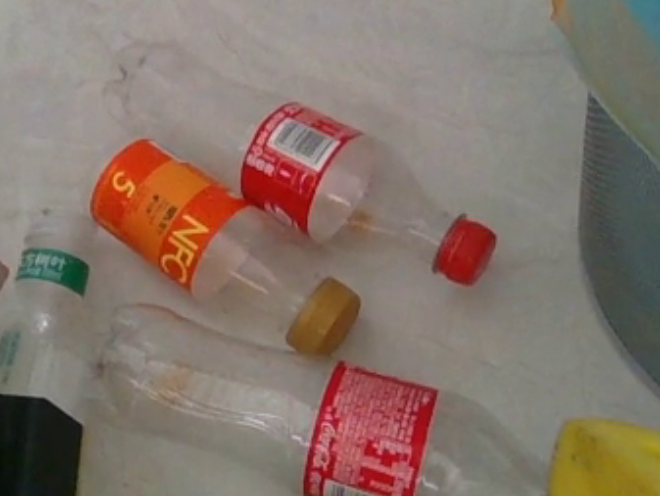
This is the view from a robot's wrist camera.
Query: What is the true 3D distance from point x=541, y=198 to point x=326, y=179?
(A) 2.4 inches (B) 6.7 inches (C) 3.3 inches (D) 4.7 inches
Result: (D) 4.7 inches
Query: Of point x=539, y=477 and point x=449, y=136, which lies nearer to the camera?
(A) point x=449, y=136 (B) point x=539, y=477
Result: (B) point x=539, y=477
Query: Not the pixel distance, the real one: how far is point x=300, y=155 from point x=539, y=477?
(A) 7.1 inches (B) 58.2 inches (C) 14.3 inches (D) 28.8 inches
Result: (A) 7.1 inches
